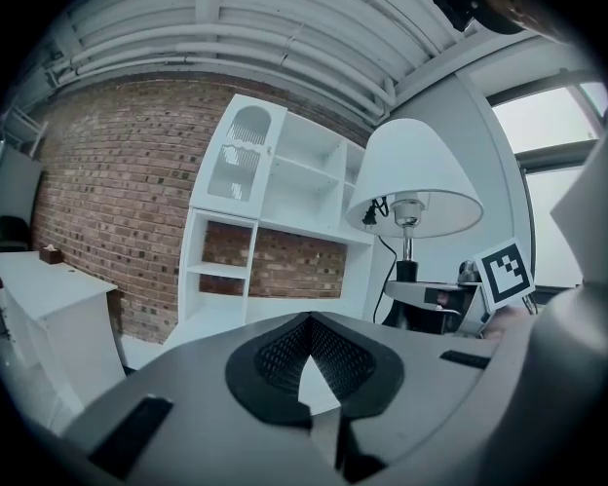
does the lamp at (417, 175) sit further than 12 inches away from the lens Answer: no
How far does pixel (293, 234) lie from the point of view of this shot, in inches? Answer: 39.7 inches
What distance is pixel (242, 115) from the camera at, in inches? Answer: 22.2 inches
